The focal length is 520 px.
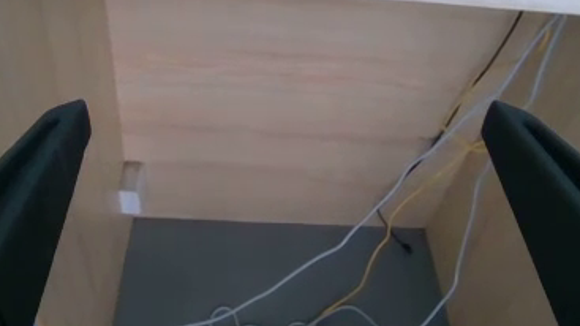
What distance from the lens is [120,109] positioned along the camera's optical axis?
989 millimetres

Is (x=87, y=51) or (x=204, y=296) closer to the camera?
(x=87, y=51)

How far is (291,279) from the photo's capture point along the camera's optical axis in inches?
47.60

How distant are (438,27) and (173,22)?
44.5 cm

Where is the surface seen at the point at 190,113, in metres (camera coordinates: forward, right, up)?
(1.008, -0.193, 0.097)

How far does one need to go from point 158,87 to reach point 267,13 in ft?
0.828

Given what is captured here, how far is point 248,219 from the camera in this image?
1277 mm

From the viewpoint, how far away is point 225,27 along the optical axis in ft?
2.847

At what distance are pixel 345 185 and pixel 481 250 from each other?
11.98 inches

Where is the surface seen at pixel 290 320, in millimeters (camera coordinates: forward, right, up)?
(1152, -1, -335)

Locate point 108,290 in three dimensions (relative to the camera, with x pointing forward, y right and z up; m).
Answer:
(0.997, -0.346, -0.242)

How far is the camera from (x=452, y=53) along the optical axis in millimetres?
938

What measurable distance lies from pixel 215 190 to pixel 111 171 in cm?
28.8

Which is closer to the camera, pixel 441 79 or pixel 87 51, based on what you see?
pixel 87 51

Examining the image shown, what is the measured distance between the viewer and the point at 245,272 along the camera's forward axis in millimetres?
1203

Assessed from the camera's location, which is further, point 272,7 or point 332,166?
point 332,166

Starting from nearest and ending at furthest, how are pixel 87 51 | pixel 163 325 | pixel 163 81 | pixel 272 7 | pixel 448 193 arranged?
pixel 87 51 → pixel 272 7 → pixel 163 81 → pixel 163 325 → pixel 448 193

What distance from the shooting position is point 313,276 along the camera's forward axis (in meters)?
1.220

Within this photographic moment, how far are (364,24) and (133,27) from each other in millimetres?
385

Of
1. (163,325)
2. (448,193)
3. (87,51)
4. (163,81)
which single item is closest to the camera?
(87,51)

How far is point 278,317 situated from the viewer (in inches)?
45.39

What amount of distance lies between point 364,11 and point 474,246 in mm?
545

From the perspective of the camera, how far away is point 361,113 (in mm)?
1036
